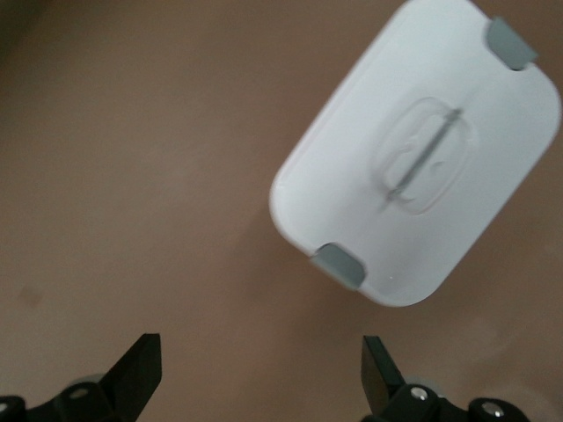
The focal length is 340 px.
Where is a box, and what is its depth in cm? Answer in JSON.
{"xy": [353, 177], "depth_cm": 37.7}
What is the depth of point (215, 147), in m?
0.494
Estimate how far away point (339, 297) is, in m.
0.549
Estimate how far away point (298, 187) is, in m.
0.371
